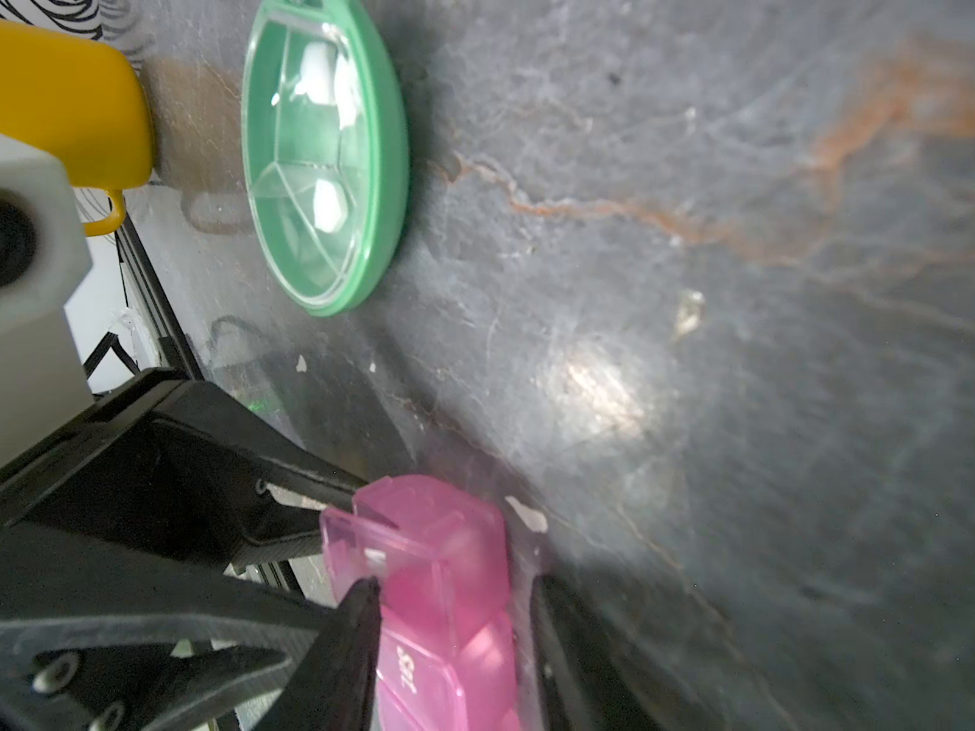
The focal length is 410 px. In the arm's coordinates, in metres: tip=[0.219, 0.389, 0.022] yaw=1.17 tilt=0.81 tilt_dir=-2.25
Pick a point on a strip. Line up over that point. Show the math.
Strip: pixel (438, 570)
Going straight down, the gripper lands at: (457, 596)
Error right in the picture ≈ 0.002 m
Error up in the picture ≈ 0.013 m
Picture right, in the arm's axes = (cos(yaw), sin(yaw)) = (cos(1.17), sin(1.17)) = (0.390, 0.921)
Picture up, in the arm's axes = (-sin(yaw), cos(yaw)) = (-0.921, 0.390)
Move = error right × picture right + error up × picture up = 0.002 × (0.390, 0.921) + 0.013 × (-0.921, 0.390) = (-0.011, 0.007) m
Target = tip + move = (0.219, 0.389) + (-0.011, 0.007) = (0.208, 0.396) m
Distance to move = √((-0.011)² + 0.007²) = 0.013 m
Lined up already (within 0.02 m)? 0.013 < 0.02, so yes
